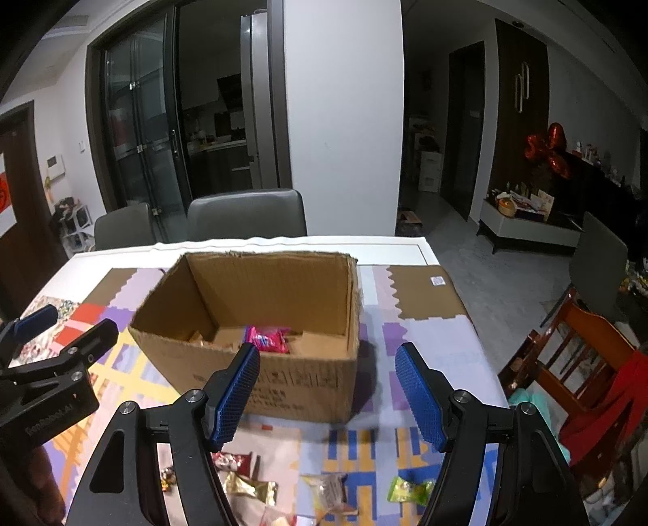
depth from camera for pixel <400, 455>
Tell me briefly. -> Roughly 0.228 metres from the viewpoint.
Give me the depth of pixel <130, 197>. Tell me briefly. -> Maybe 1.423 metres.
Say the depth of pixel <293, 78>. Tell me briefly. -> Maybe 0.932 metres.
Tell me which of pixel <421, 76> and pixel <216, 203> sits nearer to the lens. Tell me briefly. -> The nearer one is pixel <216, 203>.
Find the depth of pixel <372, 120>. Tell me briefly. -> It's roughly 1.065 metres from the lens.
